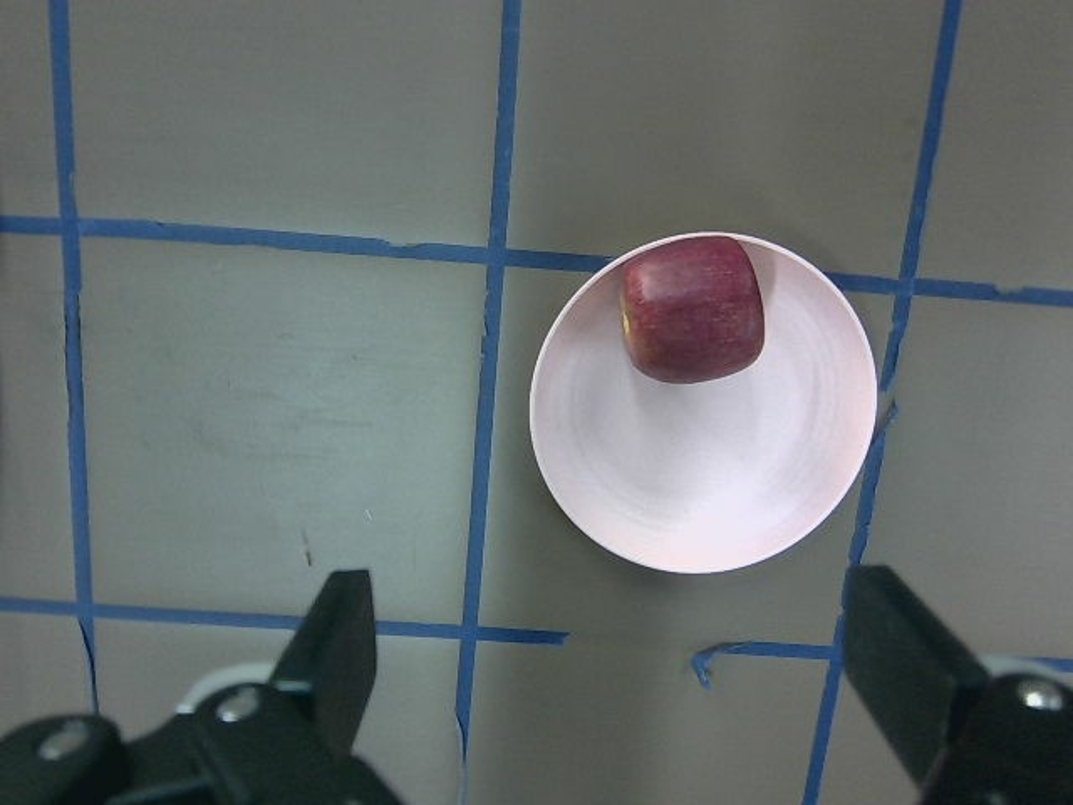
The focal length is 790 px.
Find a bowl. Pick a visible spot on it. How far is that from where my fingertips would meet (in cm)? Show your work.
Where the fingertips would meet: pixel (606, 590), depth ≈ 15.9 cm
Bowl: pixel (710, 477), depth ≈ 47.5 cm
Ahead = object depth - fingertip depth = 47.5 - 15.9 = 31.6 cm
Right of the fingertips ≈ 8.5 cm
Down from the fingertips ≈ 0.8 cm
Total distance = √(ahead² + right² + down²) = √(31.6² + 8.5² + 0.8²) = 32.7 cm
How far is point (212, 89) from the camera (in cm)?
42.4
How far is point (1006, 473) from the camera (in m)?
0.486
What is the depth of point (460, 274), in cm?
44.9
